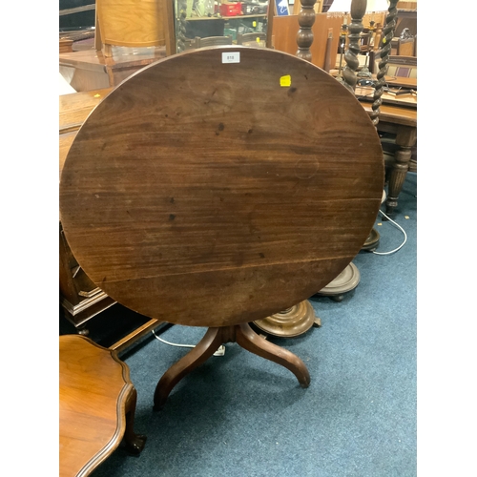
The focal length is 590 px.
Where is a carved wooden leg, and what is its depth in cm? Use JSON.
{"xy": [400, 166], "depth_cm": 360.2}
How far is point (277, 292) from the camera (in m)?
2.072
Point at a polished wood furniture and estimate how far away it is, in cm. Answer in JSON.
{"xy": [220, 192], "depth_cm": 188.4}
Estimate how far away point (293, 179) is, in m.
1.917
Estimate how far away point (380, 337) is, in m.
2.779
